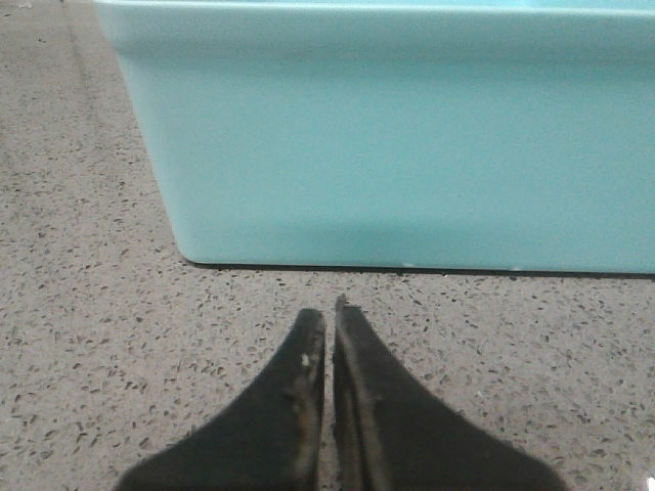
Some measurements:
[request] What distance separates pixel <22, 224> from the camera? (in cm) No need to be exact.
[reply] 23 cm
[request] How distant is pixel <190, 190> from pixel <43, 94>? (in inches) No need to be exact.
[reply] 10 in
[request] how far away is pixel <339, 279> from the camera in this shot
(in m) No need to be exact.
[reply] 0.20 m
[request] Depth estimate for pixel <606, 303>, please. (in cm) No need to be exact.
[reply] 20 cm
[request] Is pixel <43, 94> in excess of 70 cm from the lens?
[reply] No
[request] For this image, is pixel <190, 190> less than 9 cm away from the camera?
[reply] No
